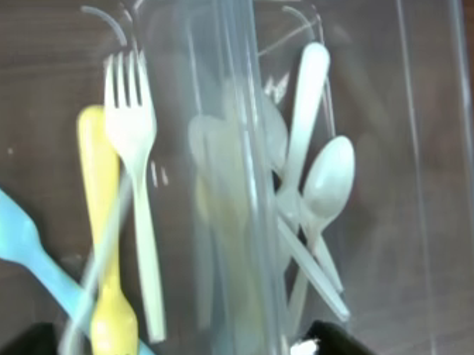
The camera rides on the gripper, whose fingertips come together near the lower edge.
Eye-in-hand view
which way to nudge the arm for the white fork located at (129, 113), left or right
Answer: Left
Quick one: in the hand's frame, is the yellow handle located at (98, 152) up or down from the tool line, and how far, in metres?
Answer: 0.023 metres down
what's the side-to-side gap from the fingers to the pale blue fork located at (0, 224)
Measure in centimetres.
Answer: 9.4 centimetres to the left
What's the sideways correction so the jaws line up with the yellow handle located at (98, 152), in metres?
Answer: 0.049 metres to the left
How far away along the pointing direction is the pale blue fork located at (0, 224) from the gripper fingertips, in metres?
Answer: About 0.125 metres
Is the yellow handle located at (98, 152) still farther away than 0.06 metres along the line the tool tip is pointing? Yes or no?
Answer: Yes
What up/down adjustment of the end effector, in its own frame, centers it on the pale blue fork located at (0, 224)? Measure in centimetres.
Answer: 4.7 centimetres down
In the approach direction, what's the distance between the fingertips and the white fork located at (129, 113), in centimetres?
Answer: About 17.6 centimetres
